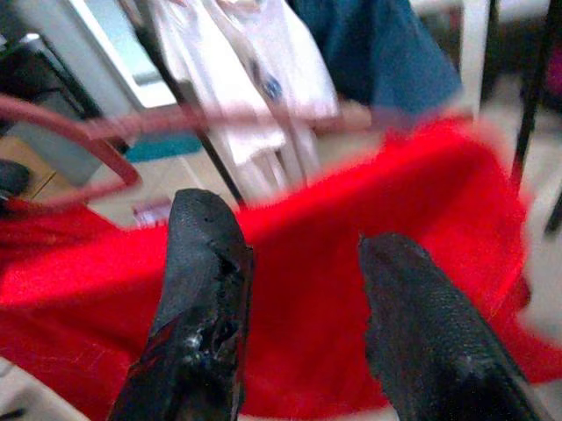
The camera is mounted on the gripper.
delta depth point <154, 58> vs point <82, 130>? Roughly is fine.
56 centimeters
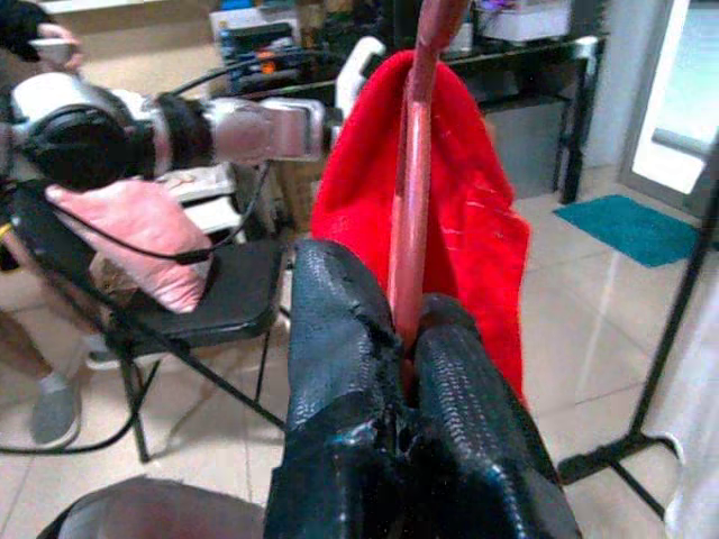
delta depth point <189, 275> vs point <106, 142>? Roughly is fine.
71 centimeters
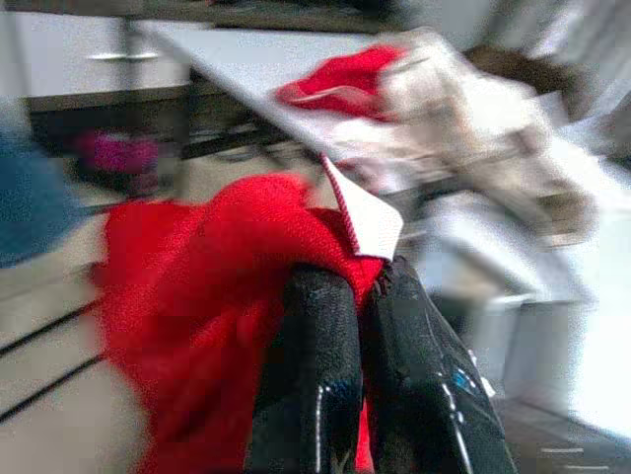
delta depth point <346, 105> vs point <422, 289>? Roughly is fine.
54 centimeters
